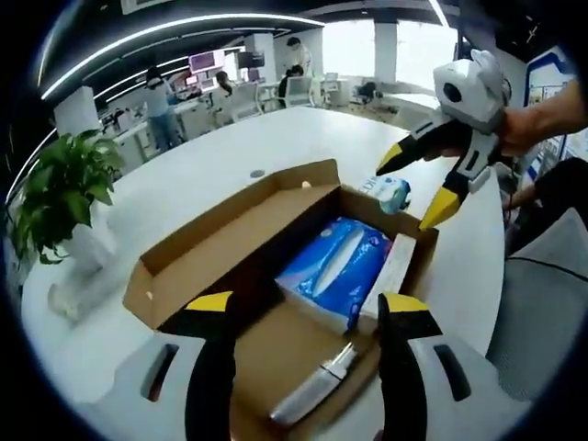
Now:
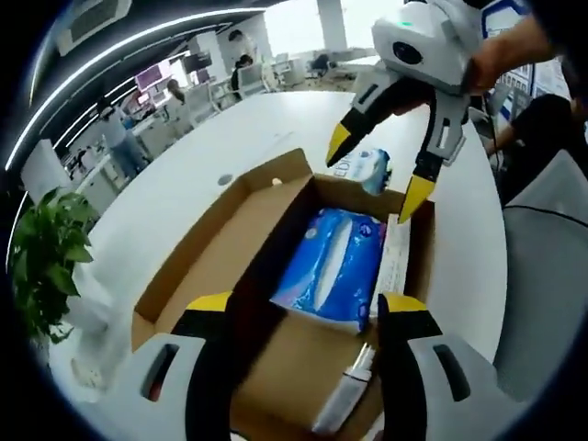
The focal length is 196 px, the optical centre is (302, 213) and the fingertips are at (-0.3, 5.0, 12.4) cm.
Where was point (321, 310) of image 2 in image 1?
[318, 297]
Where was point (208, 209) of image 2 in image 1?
[234, 195]
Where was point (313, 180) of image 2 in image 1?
[339, 190]
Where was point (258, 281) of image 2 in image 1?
[267, 260]
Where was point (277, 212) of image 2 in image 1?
[299, 209]
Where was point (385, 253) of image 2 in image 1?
[386, 264]
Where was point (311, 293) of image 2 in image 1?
[314, 281]
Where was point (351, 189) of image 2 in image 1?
[370, 205]
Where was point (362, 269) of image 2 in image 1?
[363, 272]
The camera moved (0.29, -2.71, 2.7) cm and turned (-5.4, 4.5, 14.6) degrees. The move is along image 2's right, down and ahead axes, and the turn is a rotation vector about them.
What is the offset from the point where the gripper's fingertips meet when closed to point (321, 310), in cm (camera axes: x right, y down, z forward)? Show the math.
Match in image 1: (318, 297)
Lens distortion: too large to triangulate
Depth by eye: about 16.6 cm
Right of the camera: about 1.7 cm
Down from the camera: about 9.0 cm
Offset = (right, down, depth) - fingertips = (1.7, 9.0, 16.6) - (-0.3, 5.0, 12.4) = (2.0, 4.0, 4.2) cm
Between the fingers? no
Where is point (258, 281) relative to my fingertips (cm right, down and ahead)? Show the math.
Match in image 1: (267, 260)
Lens distortion: too large to triangulate
Depth by eye: about 18.5 cm
Right of the camera: about -4.4 cm
Down from the camera: about 6.8 cm
Offset = (right, down, depth) - fingertips = (-4.4, 6.8, 18.5) - (-0.3, 5.0, 12.4) = (-4.1, 1.8, 6.1) cm
Between the fingers? no
